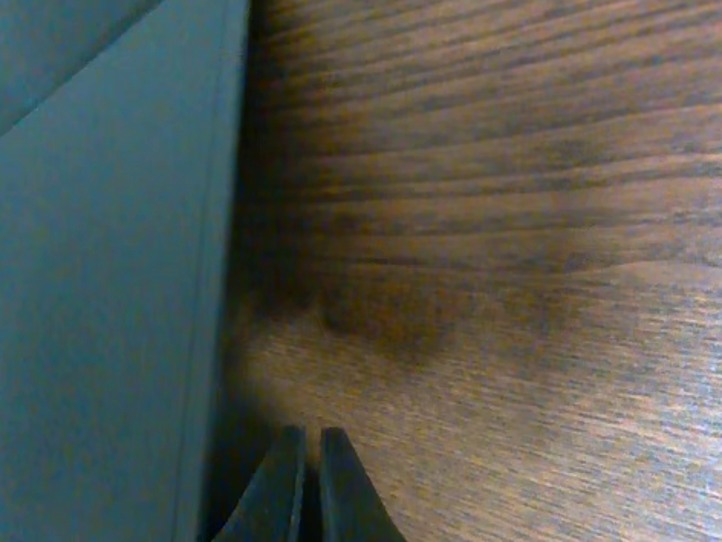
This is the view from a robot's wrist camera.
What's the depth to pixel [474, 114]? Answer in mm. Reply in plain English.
The distance from the camera to pixel [474, 114] is 96 millimeters.

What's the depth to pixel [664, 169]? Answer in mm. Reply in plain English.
The distance from the camera to pixel [664, 169] is 84 millimeters.

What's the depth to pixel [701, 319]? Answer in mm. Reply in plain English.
The distance from the camera to pixel [701, 319] is 86 millimeters.

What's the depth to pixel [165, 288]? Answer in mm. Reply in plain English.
The distance from the camera to pixel [165, 288] is 99 millimeters.

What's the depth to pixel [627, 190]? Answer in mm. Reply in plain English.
The distance from the camera to pixel [627, 190] is 87 millimeters.

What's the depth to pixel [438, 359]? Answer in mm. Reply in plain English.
The distance from the camera to pixel [438, 359] is 114 millimeters.

